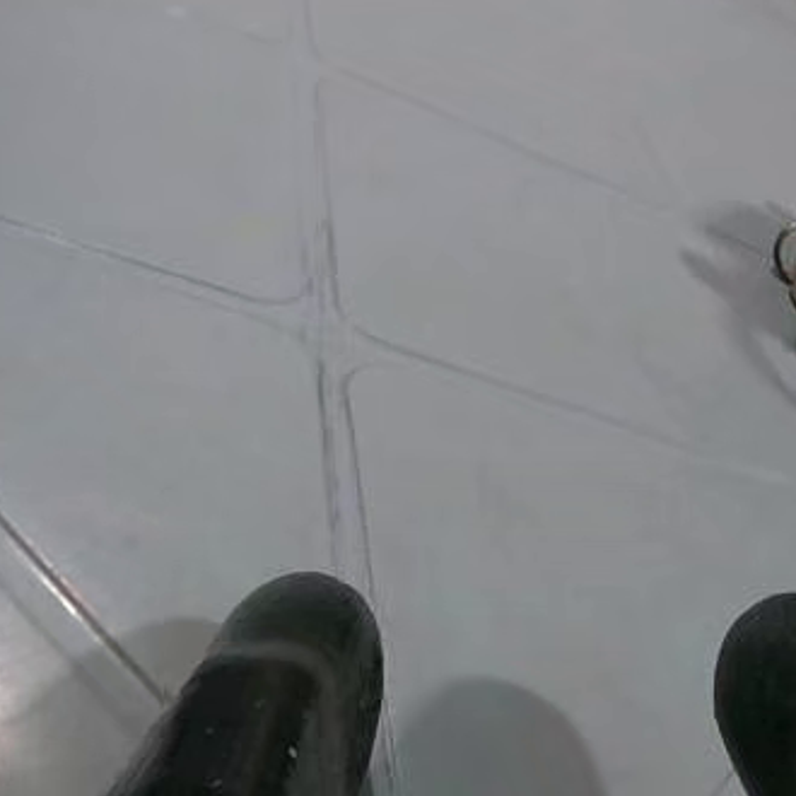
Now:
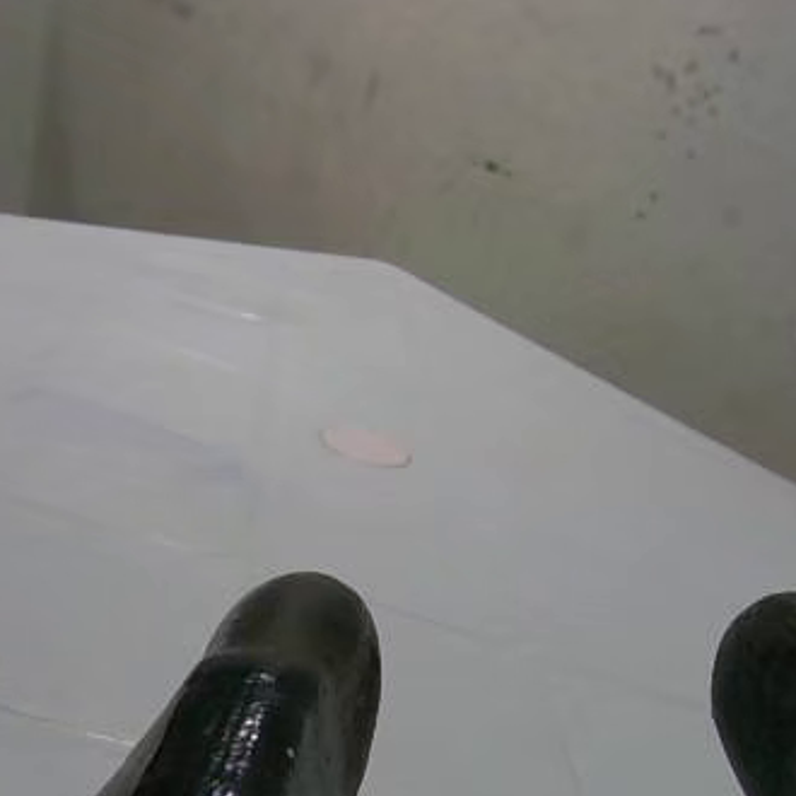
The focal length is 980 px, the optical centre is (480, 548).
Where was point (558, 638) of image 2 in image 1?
[601, 63]
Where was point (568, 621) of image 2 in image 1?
[609, 53]
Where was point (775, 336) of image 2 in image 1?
out of view
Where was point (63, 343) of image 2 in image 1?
out of view
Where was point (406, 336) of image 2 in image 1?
out of view
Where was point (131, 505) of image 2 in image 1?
out of view
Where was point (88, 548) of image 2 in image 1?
out of view
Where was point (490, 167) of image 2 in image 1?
out of view
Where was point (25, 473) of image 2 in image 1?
out of view
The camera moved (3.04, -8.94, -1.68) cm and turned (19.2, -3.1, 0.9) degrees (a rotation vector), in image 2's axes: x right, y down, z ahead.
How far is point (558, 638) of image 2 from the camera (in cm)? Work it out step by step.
In image 1: (601, 63)
Lens distortion: small
With the camera's turn undone = (601, 63) rotated by (-19.2, 3.1, -0.9) degrees = (637, 421)
Parallax in y = 421 - 638 = -217 px
Pixels from centre = 421 - 548 = -127 px
Depth = (focal length * move down - pixels from centre * move ahead) / parallax = (980 * (-8.94) - (-127) * (-1.68)) / (-217) = (-8761.2 - 213.36) / (-217) = -8974.56 / (-217) = 41.4 cm
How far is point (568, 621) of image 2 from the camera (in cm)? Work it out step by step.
In image 1: (609, 53)
Lens distortion: small
With the camera's turn undone = (609, 53) rotated by (-19.2, 3.1, -0.9) degrees = (643, 413)
Parallax in y = 413 - 621 = -208 px
Pixels from centre = 413 - 548 = -135 px
Depth = (focal length * move down - pixels from centre * move ahead) / parallax = (980 * (-8.94) - (-135) * (-1.68)) / (-208) = (-8761.2 - 226.8) / (-208) = -8988 / (-208) = 43.2 cm
